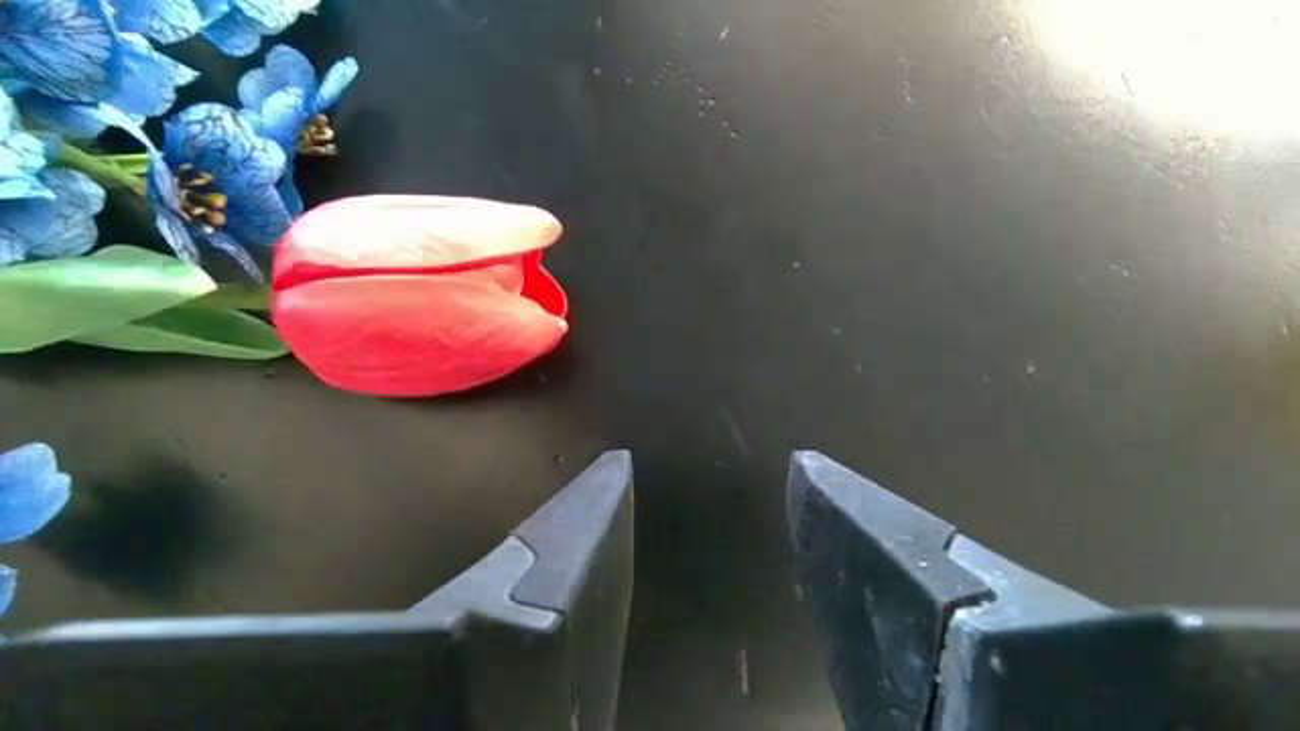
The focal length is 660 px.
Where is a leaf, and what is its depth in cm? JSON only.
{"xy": [70, 297], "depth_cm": 9.5}
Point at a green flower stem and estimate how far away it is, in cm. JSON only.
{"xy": [74, 159], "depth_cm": 10.9}
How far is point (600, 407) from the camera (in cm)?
12.9
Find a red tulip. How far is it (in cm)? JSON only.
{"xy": [417, 297], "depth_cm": 9.9}
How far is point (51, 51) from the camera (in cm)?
10.1
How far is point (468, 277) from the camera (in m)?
0.102
